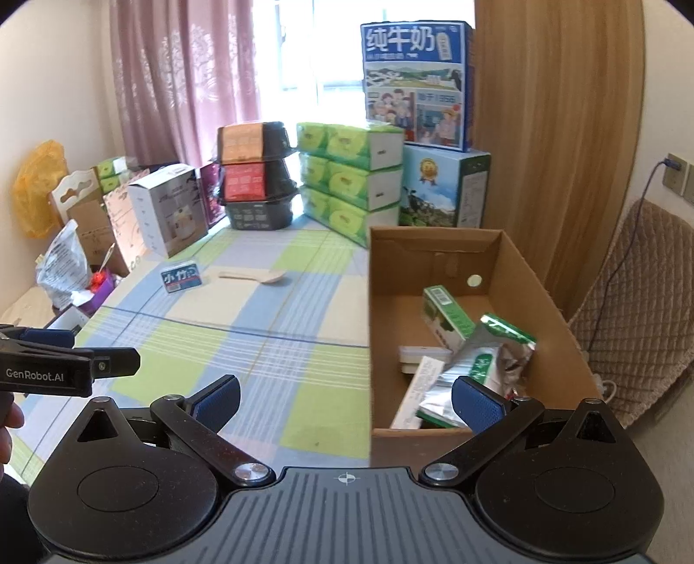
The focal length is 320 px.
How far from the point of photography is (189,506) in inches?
1.71

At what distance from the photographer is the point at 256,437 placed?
0.35 metres

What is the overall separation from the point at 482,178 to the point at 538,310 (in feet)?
1.21

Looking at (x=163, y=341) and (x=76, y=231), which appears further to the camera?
(x=76, y=231)

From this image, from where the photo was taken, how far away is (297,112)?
5.111 ft

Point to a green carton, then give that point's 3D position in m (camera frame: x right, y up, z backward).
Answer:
(447, 315), at (0.137, -0.020, -0.424)

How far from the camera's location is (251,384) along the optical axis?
416 mm

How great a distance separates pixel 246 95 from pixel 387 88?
113.0 cm

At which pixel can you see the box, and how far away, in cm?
[538, 303], 35.1 cm

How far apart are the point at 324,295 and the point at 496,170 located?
520 millimetres

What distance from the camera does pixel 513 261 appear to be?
422 mm

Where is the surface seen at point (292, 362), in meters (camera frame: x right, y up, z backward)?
(-0.074, -0.087, -0.447)

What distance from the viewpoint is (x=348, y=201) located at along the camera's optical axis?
25.53 inches

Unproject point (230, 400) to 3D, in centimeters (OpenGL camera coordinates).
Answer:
(-4.2, -3.7, -11.1)

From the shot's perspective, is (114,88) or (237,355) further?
(114,88)

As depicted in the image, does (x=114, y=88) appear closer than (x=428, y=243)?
No

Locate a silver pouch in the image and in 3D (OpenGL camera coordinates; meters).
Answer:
(482,369), at (0.133, -0.067, -0.294)

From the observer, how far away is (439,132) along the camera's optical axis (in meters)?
0.57

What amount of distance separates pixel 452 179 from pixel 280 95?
1.38m

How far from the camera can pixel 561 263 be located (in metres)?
0.80
